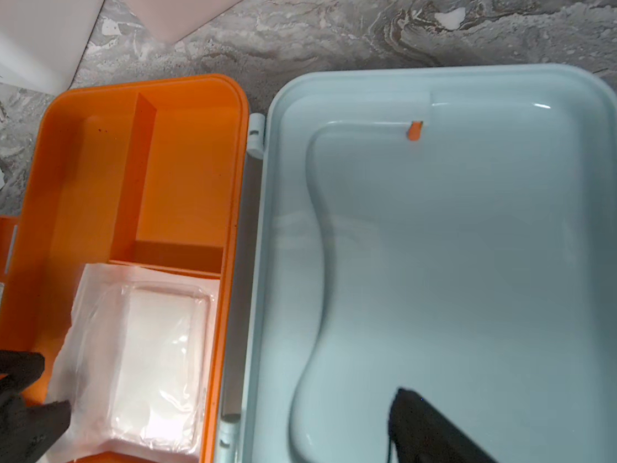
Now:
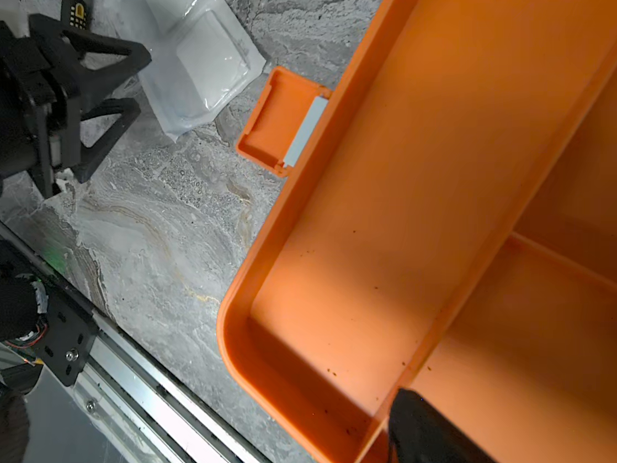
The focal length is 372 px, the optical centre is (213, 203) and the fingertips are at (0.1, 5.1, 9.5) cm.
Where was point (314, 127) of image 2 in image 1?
[15, 246]
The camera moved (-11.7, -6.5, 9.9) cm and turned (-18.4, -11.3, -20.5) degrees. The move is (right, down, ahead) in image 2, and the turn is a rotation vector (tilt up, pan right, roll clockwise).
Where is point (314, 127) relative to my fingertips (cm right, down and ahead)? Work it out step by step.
Same point in image 1: (15, 246)
Lens distortion: small
Without the rotation = (15, 246) rotated by (18.4, 11.3, 20.5) degrees = (113, 71)
Disparity in x = 113 − 314 = -201 px
Pixels from centre = 113 − 213 = -100 px
Depth = (focal length × move right − pixels from centre × move ahead) ÷ disparity = (372 × (-11.7) − (-100) × 9.9) ÷ (-201) = (-4352.4 − (-990)) ÷ (-201) = -3362.4 ÷ (-201) = 16.7 cm
Right of the camera ≈ 4.5 cm
Down from the camera ≈ -3.2 cm
From the fingertips = (right, down, depth) − fingertips = (4.5, -3.2, 16.7) − (0.1, 5.1, 9.5) = (4.4, -8.3, 7.2) cm
Between the fingers? no
